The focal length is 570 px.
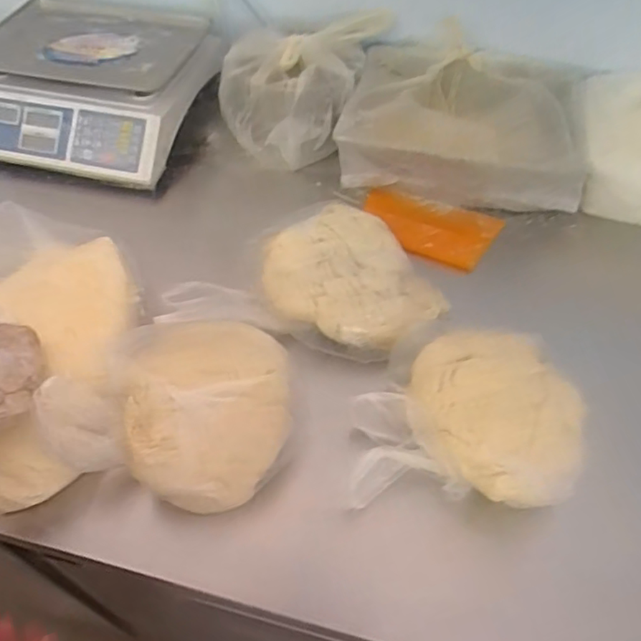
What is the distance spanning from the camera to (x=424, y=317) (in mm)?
644

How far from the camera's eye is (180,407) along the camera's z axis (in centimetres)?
51.7

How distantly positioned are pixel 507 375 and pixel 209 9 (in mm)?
799

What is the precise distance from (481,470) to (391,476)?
3.47 inches

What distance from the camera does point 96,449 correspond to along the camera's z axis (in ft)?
1.737

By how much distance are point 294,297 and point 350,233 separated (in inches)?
4.49

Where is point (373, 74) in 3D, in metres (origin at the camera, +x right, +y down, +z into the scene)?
(0.084, -0.389, 0.903)

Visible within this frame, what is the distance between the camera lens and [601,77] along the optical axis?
84.6cm

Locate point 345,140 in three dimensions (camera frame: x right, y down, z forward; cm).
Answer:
(3.3, -23.7, 75.4)

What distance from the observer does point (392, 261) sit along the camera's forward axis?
0.693 meters

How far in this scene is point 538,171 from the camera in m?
0.720

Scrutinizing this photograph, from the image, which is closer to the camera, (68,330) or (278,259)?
(68,330)

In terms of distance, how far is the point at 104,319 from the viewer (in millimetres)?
613

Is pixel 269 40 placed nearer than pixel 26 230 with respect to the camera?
No

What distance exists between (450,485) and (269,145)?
0.558 metres

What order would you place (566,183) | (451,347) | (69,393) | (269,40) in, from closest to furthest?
(69,393), (451,347), (566,183), (269,40)

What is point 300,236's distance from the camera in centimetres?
70.0

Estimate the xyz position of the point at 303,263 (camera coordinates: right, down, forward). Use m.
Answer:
(-0.020, -0.067, 0.675)

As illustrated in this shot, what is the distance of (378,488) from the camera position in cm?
55.0

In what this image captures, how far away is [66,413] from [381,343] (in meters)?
0.324

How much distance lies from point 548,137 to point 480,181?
0.318 ft

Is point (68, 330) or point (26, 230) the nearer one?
point (68, 330)

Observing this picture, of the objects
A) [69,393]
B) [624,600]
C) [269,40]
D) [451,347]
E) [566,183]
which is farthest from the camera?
[269,40]
